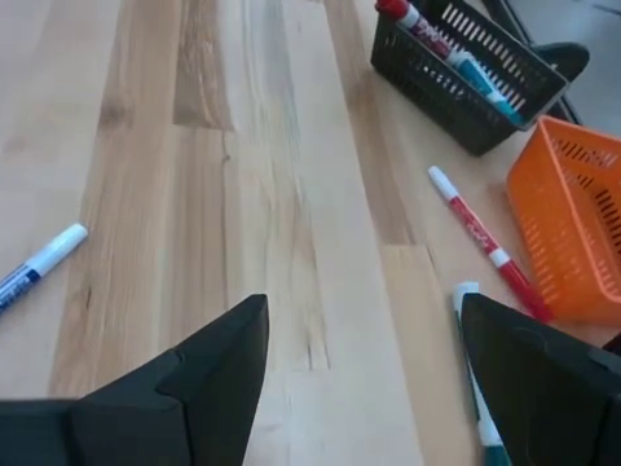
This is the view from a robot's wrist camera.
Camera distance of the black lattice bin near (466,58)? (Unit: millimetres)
around 380 mm
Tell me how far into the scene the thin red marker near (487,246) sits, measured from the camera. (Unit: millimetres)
around 296 mm
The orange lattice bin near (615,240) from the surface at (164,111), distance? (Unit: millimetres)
around 364 mm
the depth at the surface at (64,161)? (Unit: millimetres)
around 243 mm
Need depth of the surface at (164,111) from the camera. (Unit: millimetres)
around 283 mm
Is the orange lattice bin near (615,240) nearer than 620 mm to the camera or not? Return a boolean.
true
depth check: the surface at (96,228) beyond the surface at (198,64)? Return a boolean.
false
